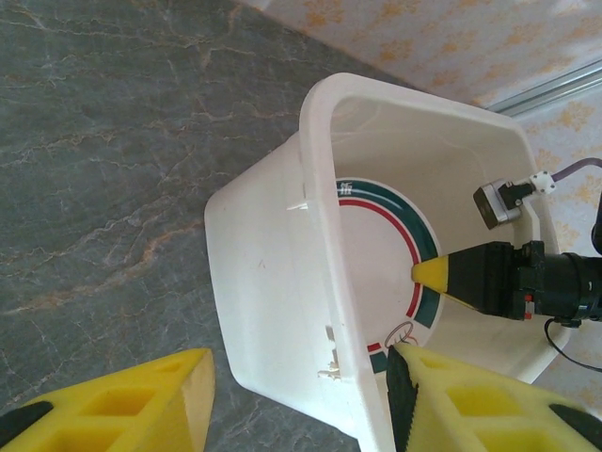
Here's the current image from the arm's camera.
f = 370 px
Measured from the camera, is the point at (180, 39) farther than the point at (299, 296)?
yes

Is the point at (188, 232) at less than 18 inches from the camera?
yes

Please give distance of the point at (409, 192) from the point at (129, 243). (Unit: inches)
13.7

